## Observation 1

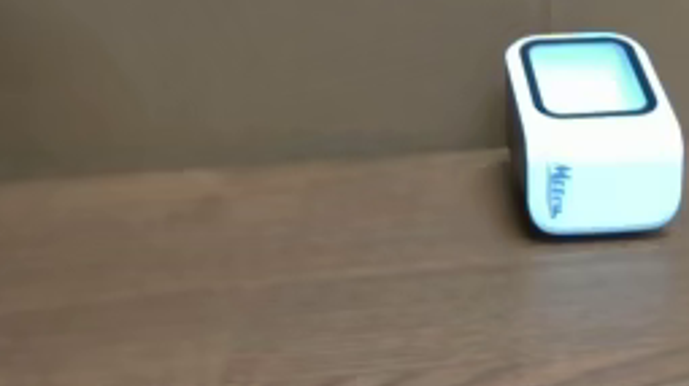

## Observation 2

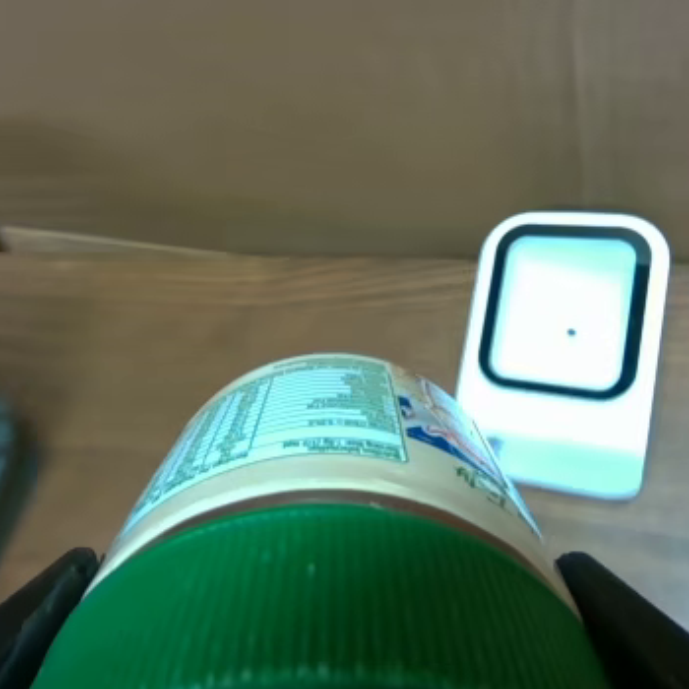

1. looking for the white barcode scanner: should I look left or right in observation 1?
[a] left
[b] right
b
